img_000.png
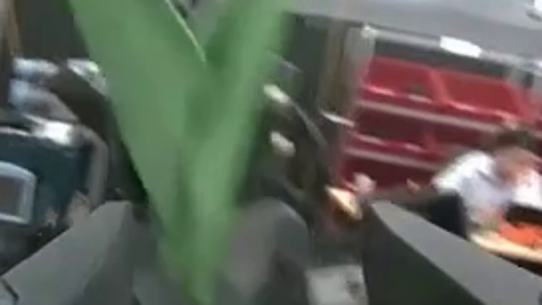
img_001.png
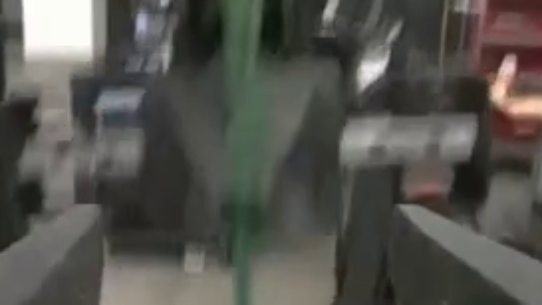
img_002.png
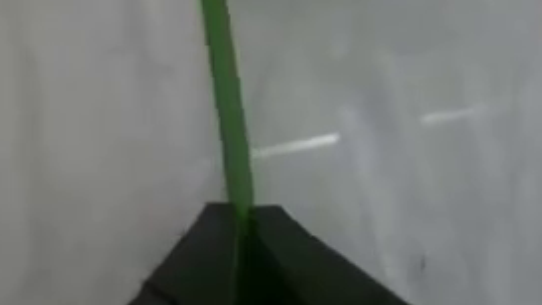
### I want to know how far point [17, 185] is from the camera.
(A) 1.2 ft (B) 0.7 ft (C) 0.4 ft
(C) 0.4 ft

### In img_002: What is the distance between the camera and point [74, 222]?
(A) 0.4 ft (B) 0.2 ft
(A) 0.4 ft

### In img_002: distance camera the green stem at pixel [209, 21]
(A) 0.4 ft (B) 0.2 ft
(A) 0.4 ft

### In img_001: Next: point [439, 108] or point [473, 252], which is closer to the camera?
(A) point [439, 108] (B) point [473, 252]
(B) point [473, 252]

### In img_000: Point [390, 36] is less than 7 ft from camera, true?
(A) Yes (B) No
(B) No

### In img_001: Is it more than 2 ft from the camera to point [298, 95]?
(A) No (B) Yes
(A) No

